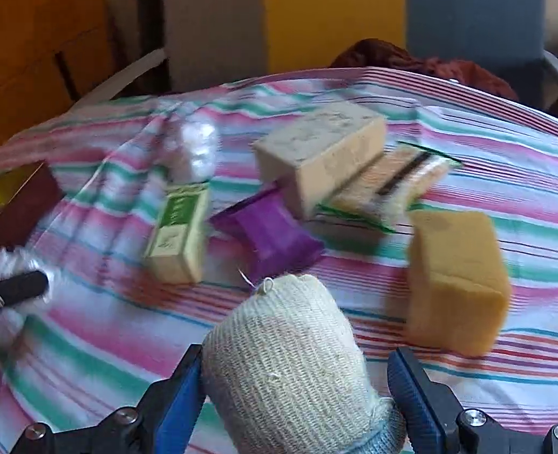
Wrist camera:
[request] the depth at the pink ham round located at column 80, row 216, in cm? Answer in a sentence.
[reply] I don't see any pink ham round in this image.
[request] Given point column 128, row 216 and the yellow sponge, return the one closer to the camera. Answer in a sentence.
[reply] Between point column 128, row 216 and the yellow sponge, the one that comes first in depth is the yellow sponge.
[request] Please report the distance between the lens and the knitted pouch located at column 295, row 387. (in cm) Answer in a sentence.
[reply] Relative to the camera, the knitted pouch located at column 295, row 387 sits at a depth of 9 cm.
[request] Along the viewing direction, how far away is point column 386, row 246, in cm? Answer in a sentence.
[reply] Measured from the camera, point column 386, row 246 is 22 cm away.
